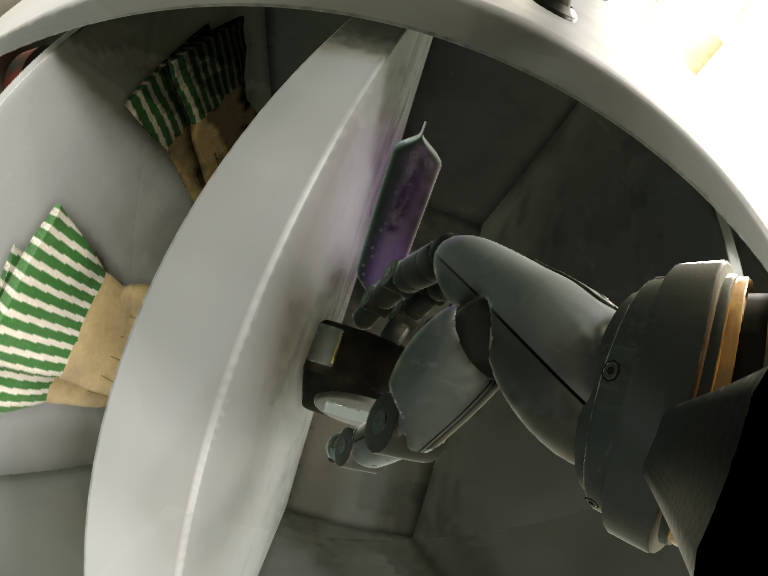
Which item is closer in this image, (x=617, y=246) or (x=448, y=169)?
(x=617, y=246)

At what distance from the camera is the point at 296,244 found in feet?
0.23

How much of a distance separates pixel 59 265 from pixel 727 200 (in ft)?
1.23

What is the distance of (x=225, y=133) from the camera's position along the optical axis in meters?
0.30

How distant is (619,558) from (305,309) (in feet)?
0.69

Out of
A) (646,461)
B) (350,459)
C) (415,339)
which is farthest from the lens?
(350,459)

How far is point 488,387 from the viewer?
8.4cm

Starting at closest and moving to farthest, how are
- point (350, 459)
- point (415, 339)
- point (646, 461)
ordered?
point (646, 461) < point (415, 339) < point (350, 459)

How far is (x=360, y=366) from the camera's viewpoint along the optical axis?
0.15 m

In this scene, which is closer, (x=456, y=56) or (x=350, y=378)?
(x=350, y=378)

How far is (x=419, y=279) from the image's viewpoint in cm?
15.3

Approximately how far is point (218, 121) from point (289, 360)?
30.4 cm

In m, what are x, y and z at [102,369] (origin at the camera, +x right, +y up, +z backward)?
(-0.255, -0.074, -0.205)

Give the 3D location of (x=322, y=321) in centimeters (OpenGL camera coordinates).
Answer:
(-3.2, -1.7, -16.4)

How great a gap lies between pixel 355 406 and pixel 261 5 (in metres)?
0.18

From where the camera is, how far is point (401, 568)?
26.4 centimetres

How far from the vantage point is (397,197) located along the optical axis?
0.988 ft

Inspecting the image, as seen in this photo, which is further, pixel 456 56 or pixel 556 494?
pixel 456 56

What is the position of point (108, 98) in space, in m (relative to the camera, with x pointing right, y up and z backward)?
(-0.207, 0.142, -0.147)

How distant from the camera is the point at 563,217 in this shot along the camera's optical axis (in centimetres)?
29.4

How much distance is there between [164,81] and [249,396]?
288mm

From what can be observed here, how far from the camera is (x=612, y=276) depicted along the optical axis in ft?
0.66
